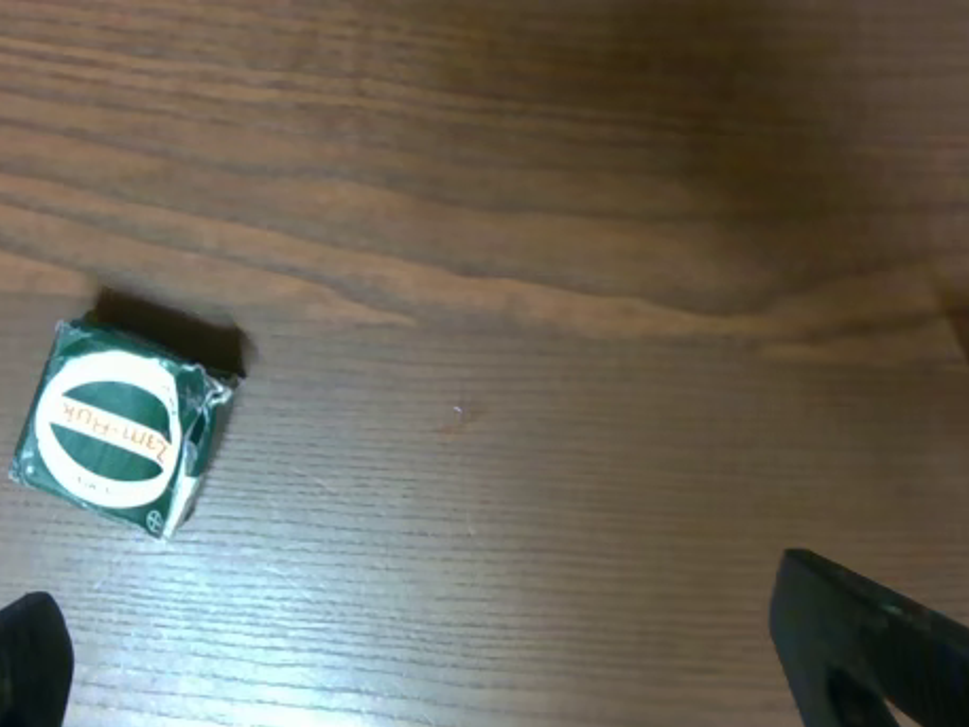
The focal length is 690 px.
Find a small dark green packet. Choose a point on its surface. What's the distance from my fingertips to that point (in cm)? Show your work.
Where the fingertips would meet: pixel (395, 631), depth ≈ 9.5 cm
Small dark green packet: pixel (132, 403), depth ≈ 23.9 cm
Forward = object depth - fingertip depth = 23.9 - 9.5 = 14.4 cm
Right of the fingertips ≈ -9.2 cm
Down from the fingertips ≈ -2.6 cm
Distance = √(forward² + right² + down²) = √(14.4² + (-9.2)² + (-2.6)²) = 17.3 cm
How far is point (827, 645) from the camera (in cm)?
8.0
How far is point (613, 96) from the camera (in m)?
0.264
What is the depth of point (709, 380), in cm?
27.6
